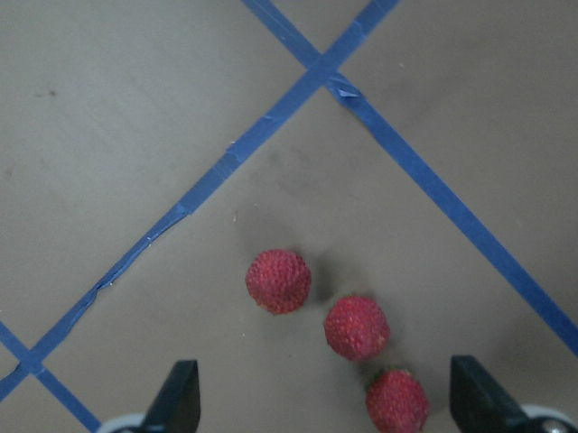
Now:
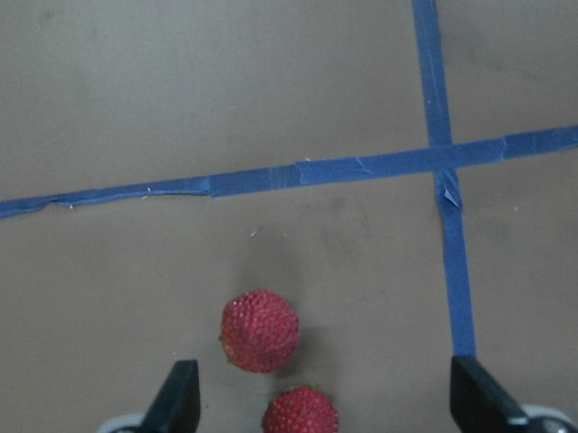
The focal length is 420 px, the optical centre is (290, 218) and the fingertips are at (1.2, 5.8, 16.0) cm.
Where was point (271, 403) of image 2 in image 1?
[324, 324]
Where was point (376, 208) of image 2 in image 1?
[302, 140]
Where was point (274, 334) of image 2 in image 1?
[281, 276]
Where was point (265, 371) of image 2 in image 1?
[299, 304]
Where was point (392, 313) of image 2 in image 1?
[367, 205]
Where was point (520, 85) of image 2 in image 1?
out of view
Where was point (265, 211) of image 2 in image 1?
[231, 198]
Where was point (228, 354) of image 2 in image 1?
[268, 310]
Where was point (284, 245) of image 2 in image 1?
[260, 212]
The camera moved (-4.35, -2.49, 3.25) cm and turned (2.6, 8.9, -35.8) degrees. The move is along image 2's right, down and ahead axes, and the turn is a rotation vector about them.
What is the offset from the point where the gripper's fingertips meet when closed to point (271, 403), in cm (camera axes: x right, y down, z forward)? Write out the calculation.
Match in image 1: (324, 324)
Lens distortion: small
With the camera's turn undone = (324, 324) rotated by (-2.6, -8.9, 35.8) degrees = (187, 325)
Shift in x = 187 − 271 = -84 px
Pixels from centre = 187 − 290 = -103 px
Depth = (focal length × move right − pixels from centre × move ahead) ÷ shift = (420 × (-4.35) − (-103) × 3.25) ÷ (-84) = (-1827 − (-334.75)) ÷ (-84) = -1492.25 ÷ (-84) = 17.8 cm
Right of the camera = (x − centre x) × depth ÷ focal length = (271 − 290) × 17.8 ÷ 420 = -0.8 cm
Down from the camera = (y − centre y) × depth ÷ focal length = (403 − 218) × 17.8 ÷ 420 = 7.8 cm
Offset = (right, down, depth) − fingertips = (-0.8, 7.8, 17.8) − (1.2, 5.8, 16.0) = (-2.0, 2.0, 1.8) cm
Would closing now pinch that exact spot? no
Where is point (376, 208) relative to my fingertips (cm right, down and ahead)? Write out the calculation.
Match in image 1: (302, 140)
Lens distortion: small
With the camera's turn undone = (302, 140) rotated by (-2.6, -8.9, 35.8) degrees = (278, 160)
Shift in x = 278 − 376 = -98 px
Pixels from centre = 278 − 290 = -12 px
Depth = (focal length × move right − pixels from centre × move ahead) ÷ shift = (420 × (-4.35) − (-12) × 3.25) ÷ (-98) = (-1827 − (-39)) ÷ (-98) = -1788 ÷ (-98) = 18.2 cm
Right of the camera = (x − centre x) × depth ÷ focal length = (376 − 290) × 18.2 ÷ 420 = 3.7 cm
Down from the camera = (y − centre y) × depth ÷ focal length = (208 − 218) × 18.2 ÷ 420 = -0.4 cm
Offset = (right, down, depth) − fingertips = (3.7, -0.4, 18.2) − (1.2, 5.8, 16.0) = (2.5, -6.2, 2.2) cm
Would closing now pinch that exact spot? no
